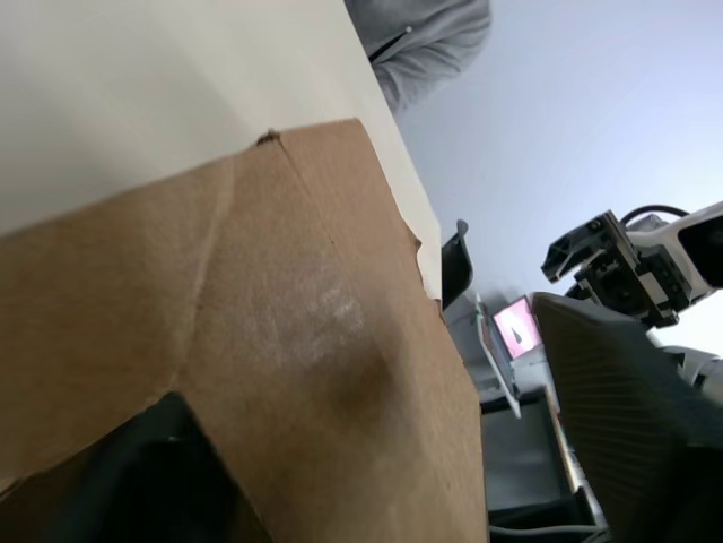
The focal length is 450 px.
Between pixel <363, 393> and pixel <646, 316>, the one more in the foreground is pixel <363, 393>.
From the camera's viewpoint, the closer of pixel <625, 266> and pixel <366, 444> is pixel <366, 444>.
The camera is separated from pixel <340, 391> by 7.8 centimeters.
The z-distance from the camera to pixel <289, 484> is 6.5 centimeters.
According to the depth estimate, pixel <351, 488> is 7.8 centimeters from the camera.
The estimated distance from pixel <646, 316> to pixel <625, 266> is 3.1 centimeters.
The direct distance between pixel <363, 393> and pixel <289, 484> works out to 2.5 centimeters.
